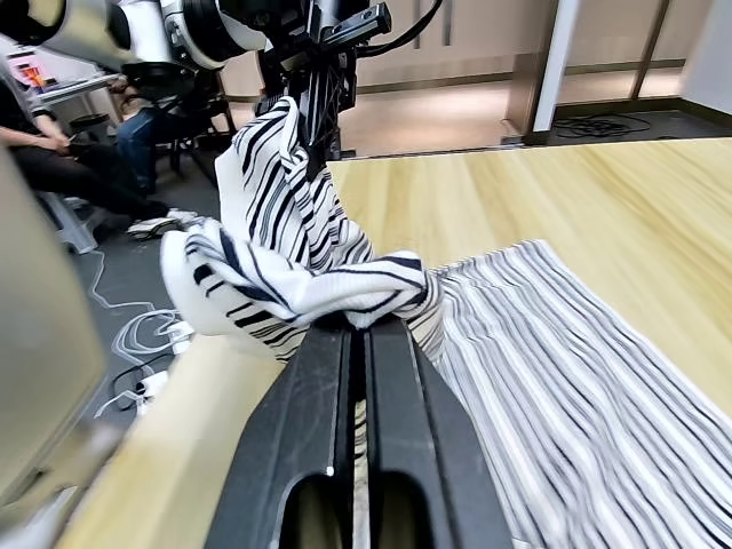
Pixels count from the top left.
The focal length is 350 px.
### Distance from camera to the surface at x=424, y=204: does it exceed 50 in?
no

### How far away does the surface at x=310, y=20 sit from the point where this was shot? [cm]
22.4

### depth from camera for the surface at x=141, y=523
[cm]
21.0

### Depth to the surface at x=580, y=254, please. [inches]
14.9

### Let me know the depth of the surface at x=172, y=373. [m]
0.302

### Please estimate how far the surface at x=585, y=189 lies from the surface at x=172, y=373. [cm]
56.3

